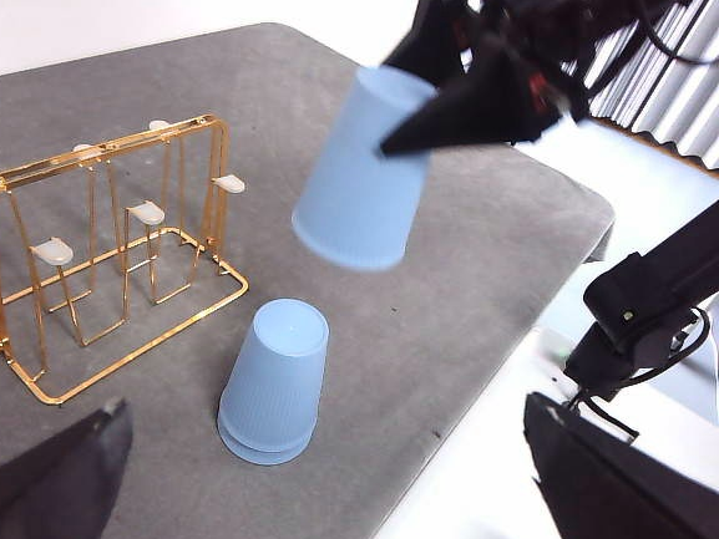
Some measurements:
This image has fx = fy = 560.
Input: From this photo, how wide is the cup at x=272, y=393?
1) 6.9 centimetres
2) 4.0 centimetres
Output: 1) 6.9 centimetres
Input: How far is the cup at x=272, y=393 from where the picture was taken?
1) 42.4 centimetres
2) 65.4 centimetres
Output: 1) 42.4 centimetres
